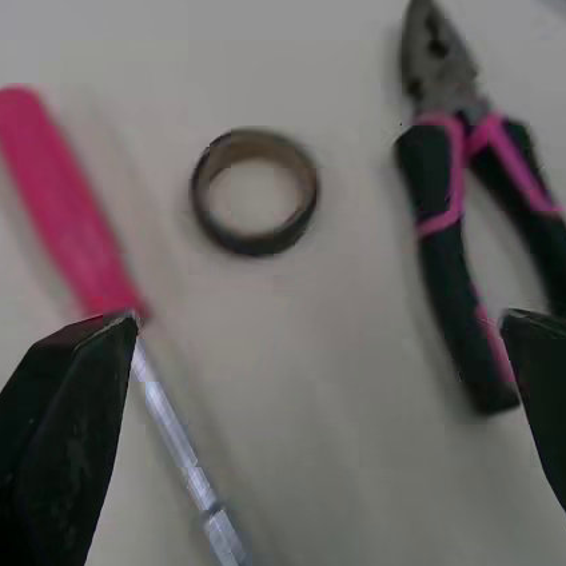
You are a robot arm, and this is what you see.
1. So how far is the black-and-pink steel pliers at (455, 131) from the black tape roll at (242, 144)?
Approximately 70 millimetres.
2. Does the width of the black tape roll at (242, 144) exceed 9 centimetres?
No.
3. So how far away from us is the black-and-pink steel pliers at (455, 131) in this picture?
Approximately 173 millimetres.
